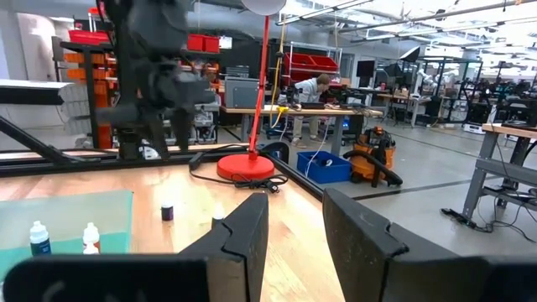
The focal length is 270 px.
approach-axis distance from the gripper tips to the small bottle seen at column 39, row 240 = 7 inches.
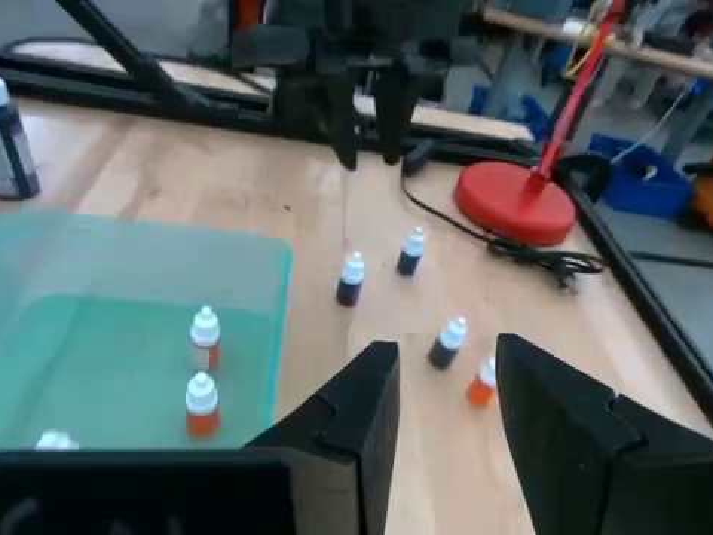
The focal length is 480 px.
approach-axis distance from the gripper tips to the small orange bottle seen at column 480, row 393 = 8 inches.
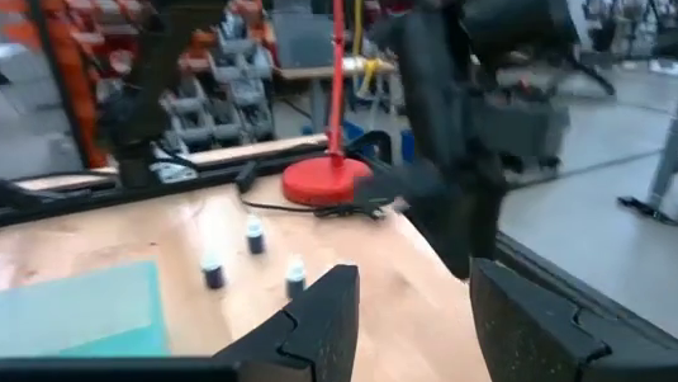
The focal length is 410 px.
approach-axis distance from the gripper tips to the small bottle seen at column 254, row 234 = 14 inches.
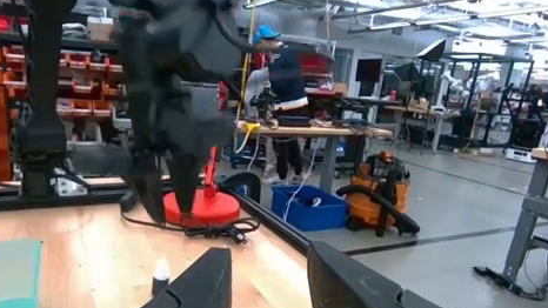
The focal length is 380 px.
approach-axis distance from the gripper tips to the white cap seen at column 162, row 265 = 11 inches.
